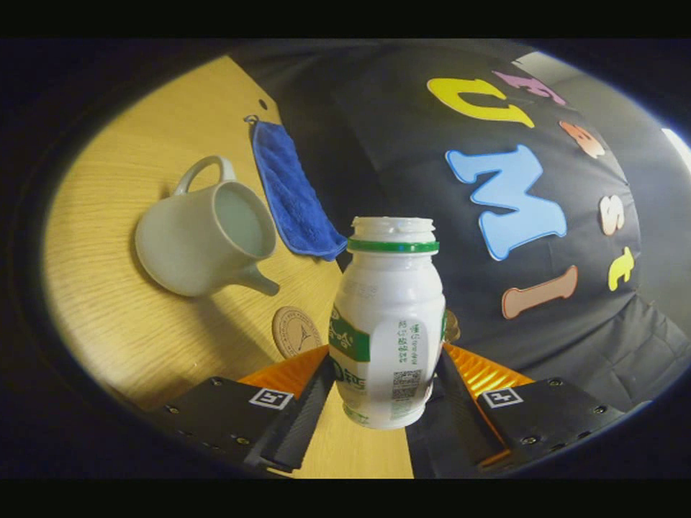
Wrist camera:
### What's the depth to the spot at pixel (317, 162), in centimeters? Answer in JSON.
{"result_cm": 49.5}

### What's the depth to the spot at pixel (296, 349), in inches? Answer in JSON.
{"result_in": 8.7}

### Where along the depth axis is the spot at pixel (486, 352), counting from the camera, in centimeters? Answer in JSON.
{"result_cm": 54.7}

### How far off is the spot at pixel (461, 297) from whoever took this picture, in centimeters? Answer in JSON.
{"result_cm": 52.5}

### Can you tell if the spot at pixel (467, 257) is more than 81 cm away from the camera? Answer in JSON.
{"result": false}

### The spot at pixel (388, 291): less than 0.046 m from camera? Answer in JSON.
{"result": false}

